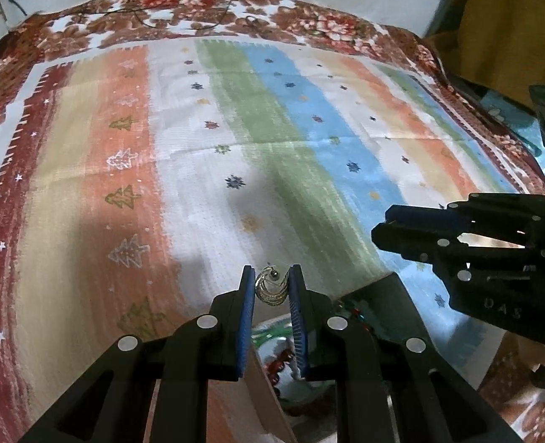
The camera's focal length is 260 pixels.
How far into the scene is the spot at (96, 178), counting from the camera? A rough figure will do. Answer: 26 cm.
What is the direct line distance between the striped cloth at (225, 170) and the spot at (50, 213)? A rough figure will do. Answer: 22 cm.
I want to know how far the open jewelry box at (288, 380) is from the camera. A rough figure will do. Answer: 20 cm.
Compare the depth of the spot at (280, 84) and the striped cloth at (225, 170). Which is farther? Answer: The spot at (280, 84).
